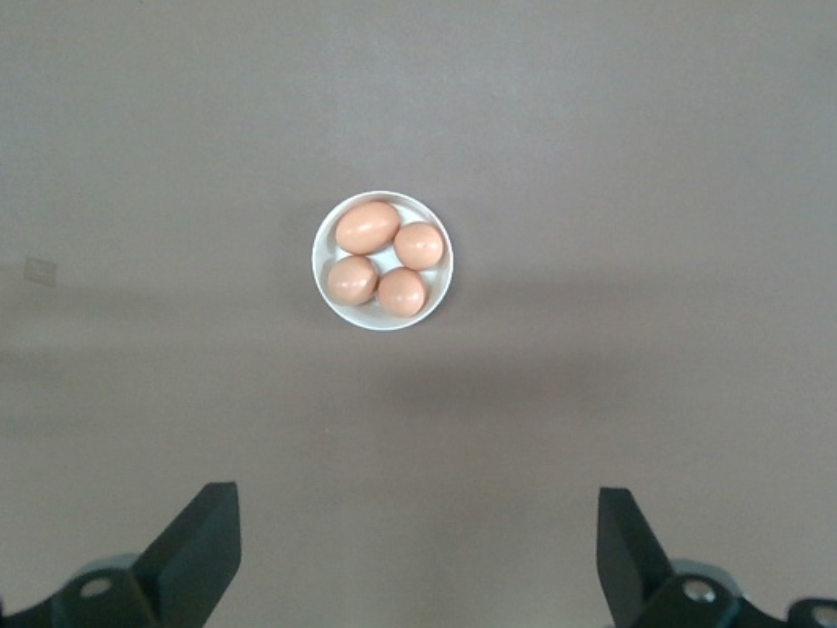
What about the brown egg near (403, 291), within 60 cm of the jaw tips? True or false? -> True
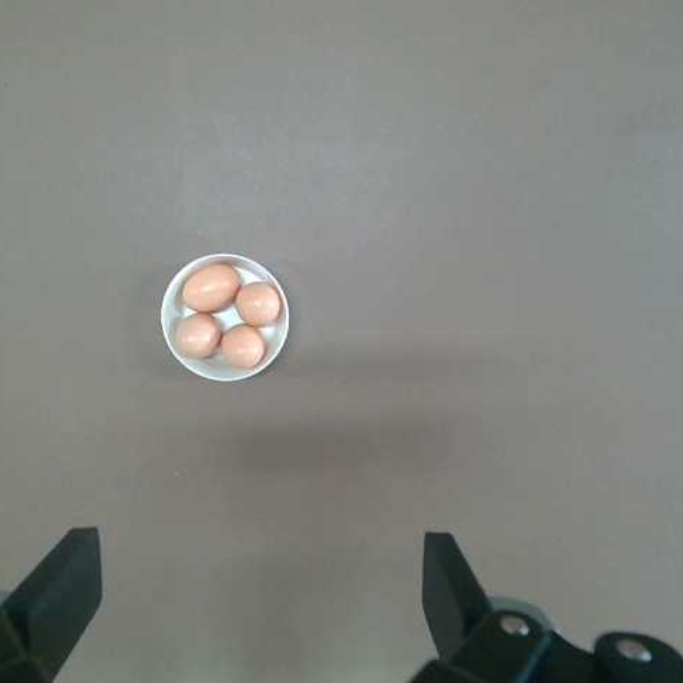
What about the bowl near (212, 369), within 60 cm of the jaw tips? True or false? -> True
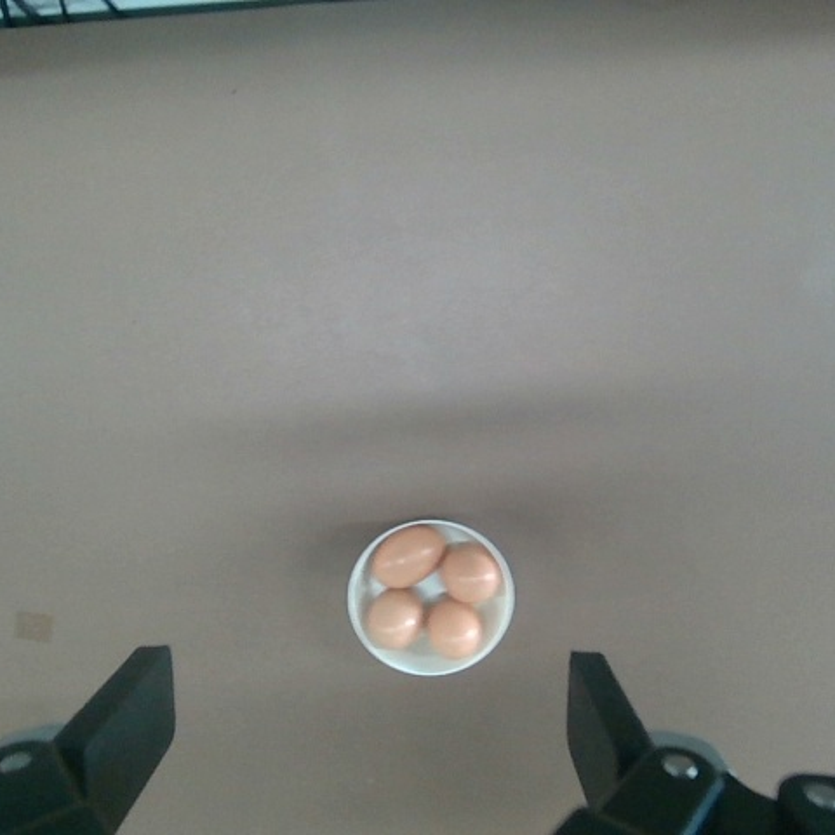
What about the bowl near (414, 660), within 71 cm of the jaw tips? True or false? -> True
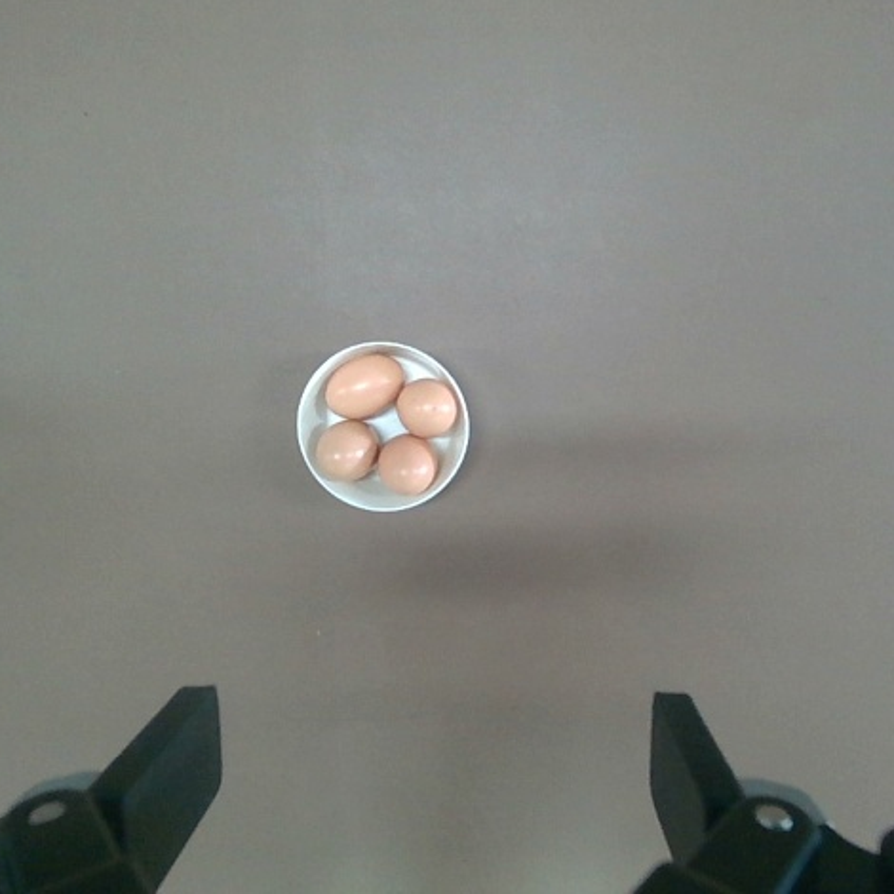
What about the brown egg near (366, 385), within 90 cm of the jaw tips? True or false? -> True
